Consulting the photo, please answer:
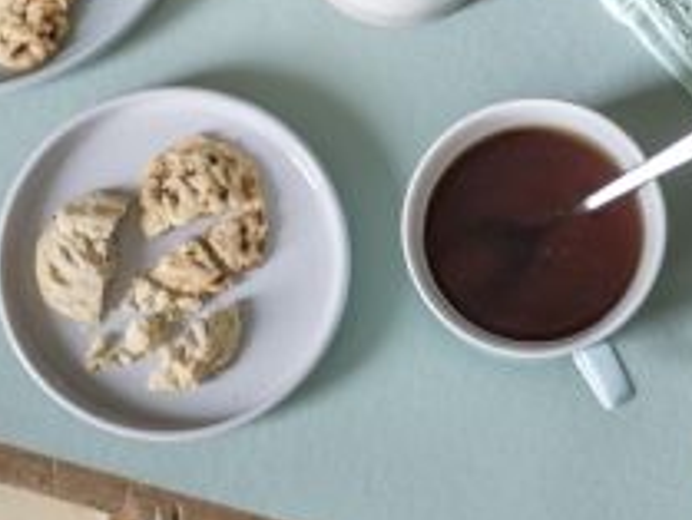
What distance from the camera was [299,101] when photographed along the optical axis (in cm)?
79

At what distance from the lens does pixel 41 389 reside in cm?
78

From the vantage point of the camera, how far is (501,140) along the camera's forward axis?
29.3 inches

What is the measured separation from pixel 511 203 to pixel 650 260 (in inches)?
2.5

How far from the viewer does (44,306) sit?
30.7 inches

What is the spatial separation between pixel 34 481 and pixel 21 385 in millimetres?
44

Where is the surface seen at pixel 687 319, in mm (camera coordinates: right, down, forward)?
(151, 26, 779)

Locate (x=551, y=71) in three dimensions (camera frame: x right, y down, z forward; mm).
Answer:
(94, -86, 791)

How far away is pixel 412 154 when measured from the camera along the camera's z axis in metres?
0.79

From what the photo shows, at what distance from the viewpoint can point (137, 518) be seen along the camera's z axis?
0.79 metres

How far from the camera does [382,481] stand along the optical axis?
0.78 metres

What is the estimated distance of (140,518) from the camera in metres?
0.79

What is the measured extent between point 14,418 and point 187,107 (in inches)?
6.4

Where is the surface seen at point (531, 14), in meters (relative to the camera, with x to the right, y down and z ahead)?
(0.08, -0.11, 0.79)

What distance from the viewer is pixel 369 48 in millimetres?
793

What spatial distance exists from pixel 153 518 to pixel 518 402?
0.17m

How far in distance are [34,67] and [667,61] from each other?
285mm

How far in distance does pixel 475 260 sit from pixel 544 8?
0.43ft
